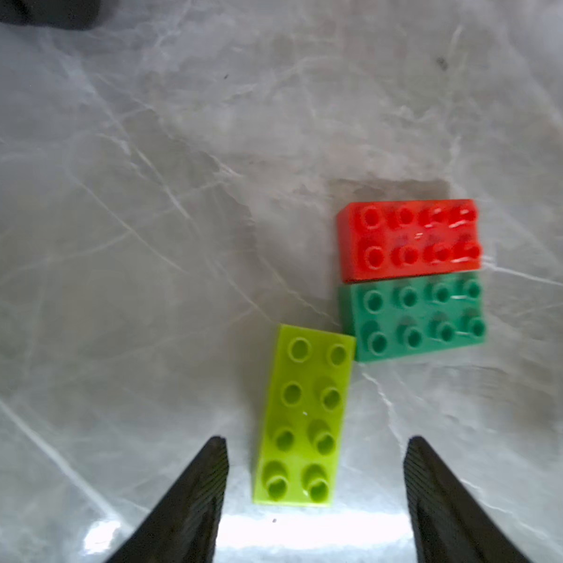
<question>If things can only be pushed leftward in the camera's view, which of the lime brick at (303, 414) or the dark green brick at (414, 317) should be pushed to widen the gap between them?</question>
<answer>The lime brick</answer>
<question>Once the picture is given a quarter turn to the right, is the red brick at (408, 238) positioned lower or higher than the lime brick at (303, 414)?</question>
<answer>Lower</answer>
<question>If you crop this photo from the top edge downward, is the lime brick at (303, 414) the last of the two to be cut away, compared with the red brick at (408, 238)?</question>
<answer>Yes</answer>
